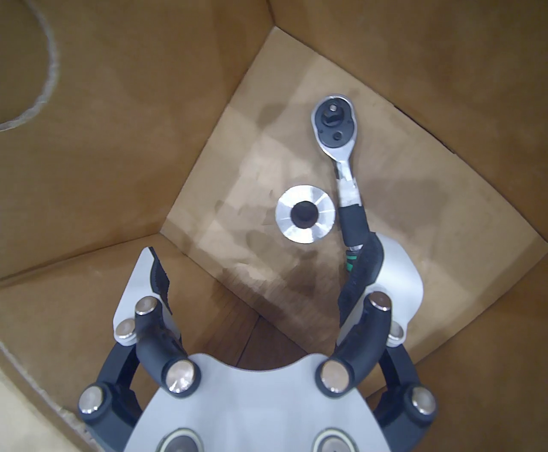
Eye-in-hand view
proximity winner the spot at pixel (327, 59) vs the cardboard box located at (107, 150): The cardboard box located at (107, 150).
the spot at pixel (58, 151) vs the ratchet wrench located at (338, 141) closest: The spot at pixel (58, 151).
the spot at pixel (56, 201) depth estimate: 11.1 centimetres.
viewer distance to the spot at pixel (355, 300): 8.3 centimetres.
